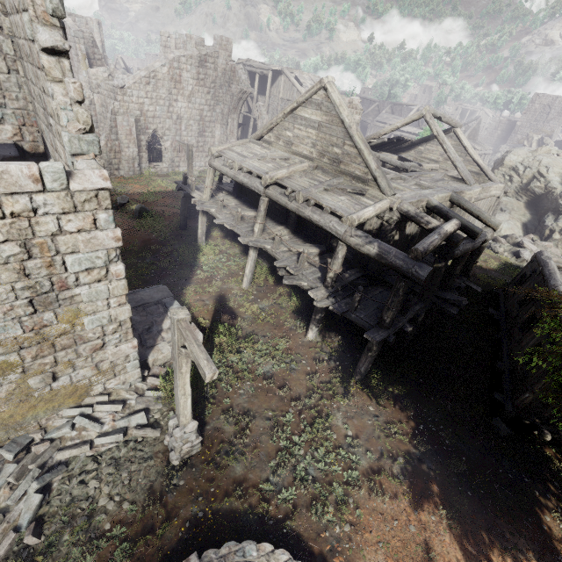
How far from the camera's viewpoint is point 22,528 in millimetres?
5910

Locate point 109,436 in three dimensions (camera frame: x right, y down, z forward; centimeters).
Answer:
(-452, 411, 740)

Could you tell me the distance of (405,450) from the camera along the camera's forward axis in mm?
8367

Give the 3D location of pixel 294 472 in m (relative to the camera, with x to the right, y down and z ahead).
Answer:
(0.36, 5.11, 7.49)

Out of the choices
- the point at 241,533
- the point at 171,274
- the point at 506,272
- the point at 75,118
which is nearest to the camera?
the point at 75,118

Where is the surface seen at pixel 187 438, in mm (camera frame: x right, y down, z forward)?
(-2363, 3984, 7102)

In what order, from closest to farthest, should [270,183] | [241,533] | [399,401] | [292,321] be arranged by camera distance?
[241,533] → [399,401] → [270,183] → [292,321]

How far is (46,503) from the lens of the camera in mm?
6348

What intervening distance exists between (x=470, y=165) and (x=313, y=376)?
19209mm

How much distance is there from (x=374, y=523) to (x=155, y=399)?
6.72 metres

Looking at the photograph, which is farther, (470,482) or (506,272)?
(506,272)

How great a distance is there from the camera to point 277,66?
115 feet

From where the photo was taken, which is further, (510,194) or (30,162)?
(510,194)

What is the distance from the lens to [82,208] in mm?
5336

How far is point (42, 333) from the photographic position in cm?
608

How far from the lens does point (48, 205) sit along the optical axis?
4.98 meters

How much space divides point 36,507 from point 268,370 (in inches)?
258

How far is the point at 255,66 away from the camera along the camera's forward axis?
34969 mm

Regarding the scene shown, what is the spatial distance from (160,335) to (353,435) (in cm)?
719

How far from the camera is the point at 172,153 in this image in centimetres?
2748

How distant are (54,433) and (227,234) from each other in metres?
12.8

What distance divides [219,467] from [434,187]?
14099 mm

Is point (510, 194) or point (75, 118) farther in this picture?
point (510, 194)
